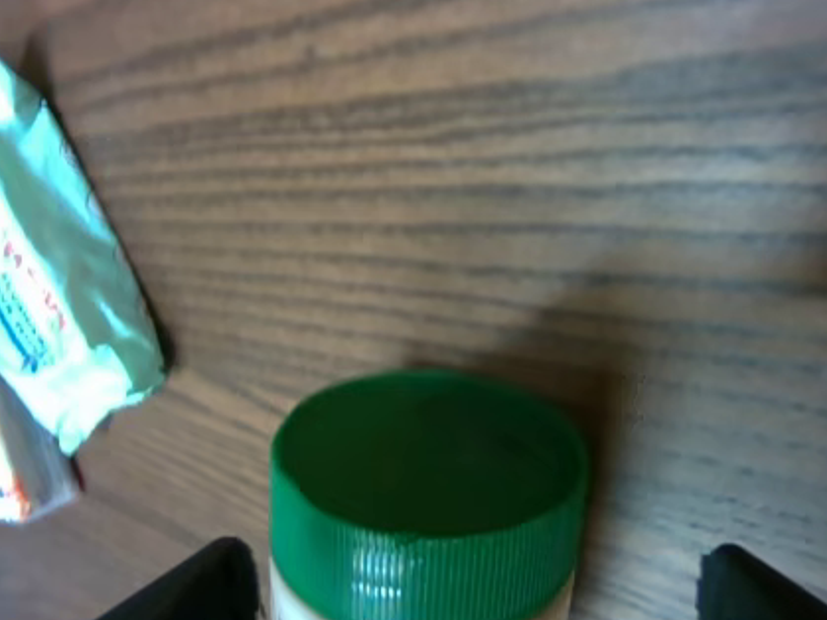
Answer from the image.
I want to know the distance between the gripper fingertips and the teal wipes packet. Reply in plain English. The straight-line distance between the gripper tips and the teal wipes packet is 7.4 inches.
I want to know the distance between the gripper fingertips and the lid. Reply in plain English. The straight-line distance between the gripper tips and the lid is 0.8 inches.
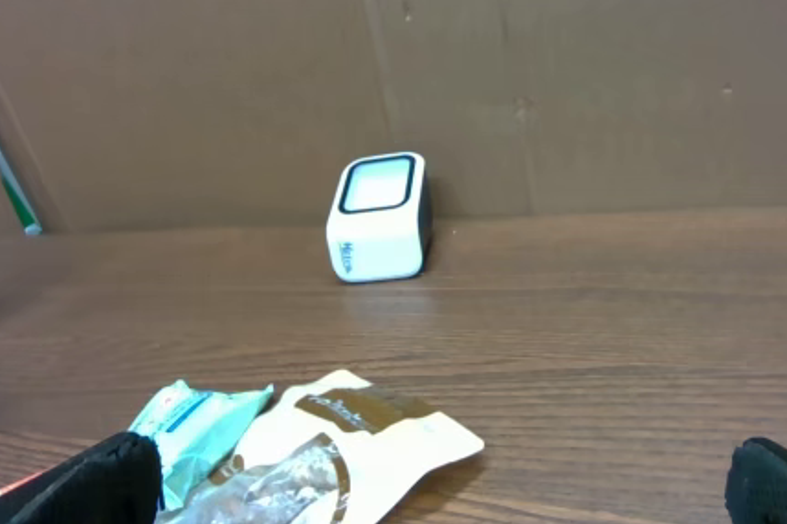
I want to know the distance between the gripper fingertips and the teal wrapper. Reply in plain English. The straight-line distance between the gripper tips and the teal wrapper is 13.0 inches.
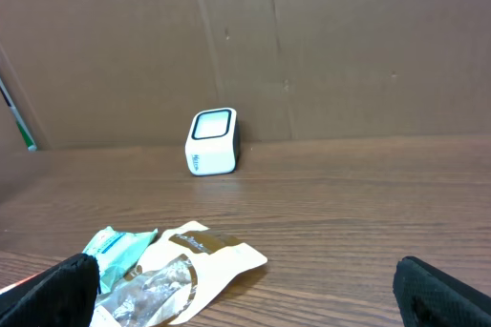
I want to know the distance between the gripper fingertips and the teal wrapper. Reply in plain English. The straight-line distance between the gripper tips and the teal wrapper is 13.0 inches.
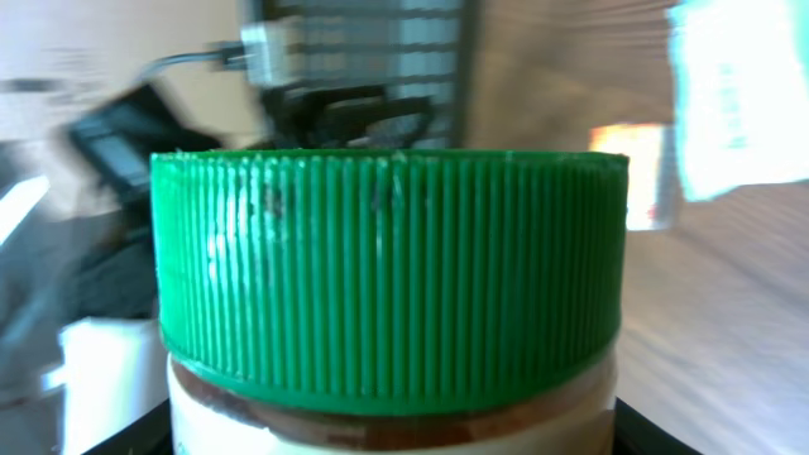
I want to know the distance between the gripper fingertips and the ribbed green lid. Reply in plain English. The straight-line distance between the gripper tips and the ribbed green lid is 2.0 inches.
